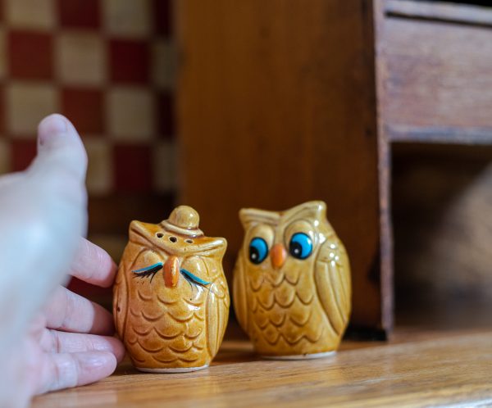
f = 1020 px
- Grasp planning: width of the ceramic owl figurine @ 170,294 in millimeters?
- About 57 mm
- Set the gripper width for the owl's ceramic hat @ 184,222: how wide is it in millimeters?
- About 21 mm
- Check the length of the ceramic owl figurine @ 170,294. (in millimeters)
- About 83 mm
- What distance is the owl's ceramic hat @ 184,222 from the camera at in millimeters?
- About 529 mm
